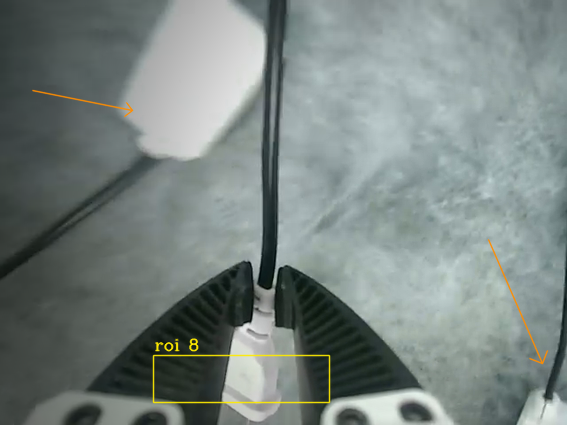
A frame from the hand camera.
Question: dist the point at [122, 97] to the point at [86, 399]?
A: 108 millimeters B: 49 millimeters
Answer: A: 108 millimeters

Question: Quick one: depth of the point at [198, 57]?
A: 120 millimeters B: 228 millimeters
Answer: A: 120 millimeters

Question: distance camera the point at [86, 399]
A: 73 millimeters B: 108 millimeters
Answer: A: 73 millimeters

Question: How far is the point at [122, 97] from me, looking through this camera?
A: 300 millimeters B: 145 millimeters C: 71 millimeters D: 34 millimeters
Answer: B: 145 millimeters

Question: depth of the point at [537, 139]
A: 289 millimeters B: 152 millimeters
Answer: B: 152 millimeters

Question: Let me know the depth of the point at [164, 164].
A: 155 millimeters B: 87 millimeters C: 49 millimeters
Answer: A: 155 millimeters

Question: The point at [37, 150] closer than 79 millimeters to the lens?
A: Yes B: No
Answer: B: No

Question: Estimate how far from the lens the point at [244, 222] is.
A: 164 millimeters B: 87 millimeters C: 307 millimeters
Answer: A: 164 millimeters

